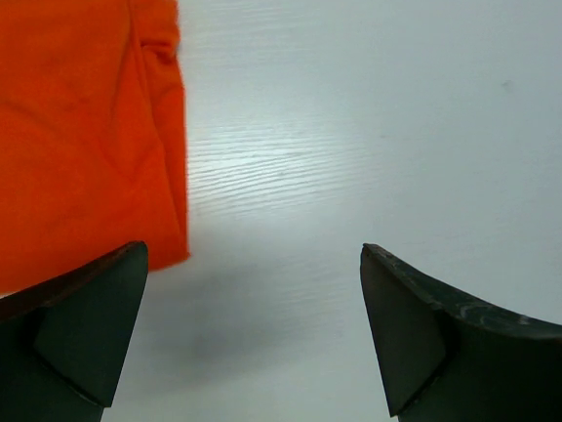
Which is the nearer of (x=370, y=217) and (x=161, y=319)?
(x=161, y=319)

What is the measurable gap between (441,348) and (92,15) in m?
0.288

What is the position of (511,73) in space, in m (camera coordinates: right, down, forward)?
(0.202, -0.120, 0.339)

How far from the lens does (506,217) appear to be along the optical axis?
33.9 cm

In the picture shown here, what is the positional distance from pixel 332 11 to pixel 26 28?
22.2cm

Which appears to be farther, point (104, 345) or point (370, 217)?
point (370, 217)

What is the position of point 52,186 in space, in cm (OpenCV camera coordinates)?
(-15.8, -1.7, 25.7)

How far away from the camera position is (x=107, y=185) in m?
0.264

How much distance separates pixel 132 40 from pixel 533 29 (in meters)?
0.340

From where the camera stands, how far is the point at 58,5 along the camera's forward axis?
0.250m

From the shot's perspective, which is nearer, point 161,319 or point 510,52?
point 161,319

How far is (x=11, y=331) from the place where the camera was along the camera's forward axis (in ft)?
0.231

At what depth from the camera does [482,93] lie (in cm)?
33.3

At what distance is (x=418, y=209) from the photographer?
0.321m

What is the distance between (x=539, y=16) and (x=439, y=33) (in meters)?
0.100

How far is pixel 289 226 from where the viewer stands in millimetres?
298

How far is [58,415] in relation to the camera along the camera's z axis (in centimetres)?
8.7

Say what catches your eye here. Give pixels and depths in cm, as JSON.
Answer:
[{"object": "orange shirt", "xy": [60, 128], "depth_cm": 25.6}, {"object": "table", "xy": [380, 117], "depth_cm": 31.4}]
